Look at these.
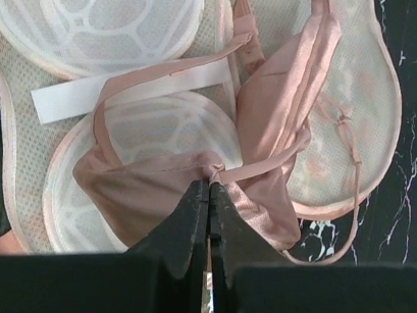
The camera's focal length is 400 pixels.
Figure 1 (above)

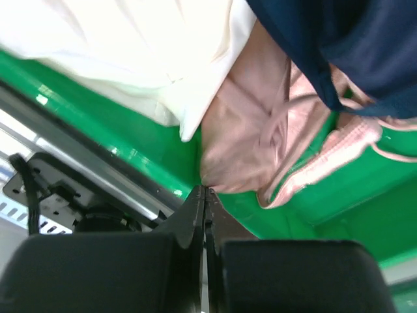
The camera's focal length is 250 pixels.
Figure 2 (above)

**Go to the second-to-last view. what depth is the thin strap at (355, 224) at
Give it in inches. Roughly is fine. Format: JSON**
{"estimate_in": 15}

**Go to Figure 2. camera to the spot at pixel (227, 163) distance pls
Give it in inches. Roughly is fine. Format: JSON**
{"estimate_in": 6}

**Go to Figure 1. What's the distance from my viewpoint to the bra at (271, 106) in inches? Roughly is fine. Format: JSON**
{"estimate_in": 10}

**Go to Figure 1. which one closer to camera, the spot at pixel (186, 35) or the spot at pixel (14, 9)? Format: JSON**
{"estimate": "spot at pixel (14, 9)"}

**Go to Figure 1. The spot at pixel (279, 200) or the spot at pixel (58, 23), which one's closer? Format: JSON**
{"estimate": "spot at pixel (279, 200)"}

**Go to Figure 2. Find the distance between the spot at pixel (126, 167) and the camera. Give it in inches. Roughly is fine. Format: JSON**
{"estimate_in": 10}

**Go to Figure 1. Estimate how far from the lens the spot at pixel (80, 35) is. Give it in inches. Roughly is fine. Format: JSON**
{"estimate_in": 11}

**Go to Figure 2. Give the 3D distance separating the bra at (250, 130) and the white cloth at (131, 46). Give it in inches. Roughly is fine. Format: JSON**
{"estimate_in": 3}

